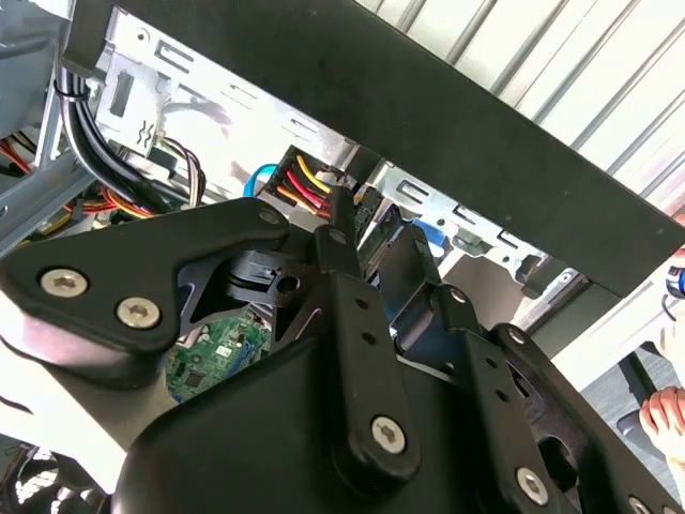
[INFO] the spot at [536, 110] z distance from camera (meters): 0.308
[INFO] depth of the spot at [621, 46] (meters): 0.284
[INFO] depth separation the spot at [401, 43] to the spot at [651, 242] (meters): 0.037
[INFO] depth reading for the spot at [33, 280] (meters): 0.065
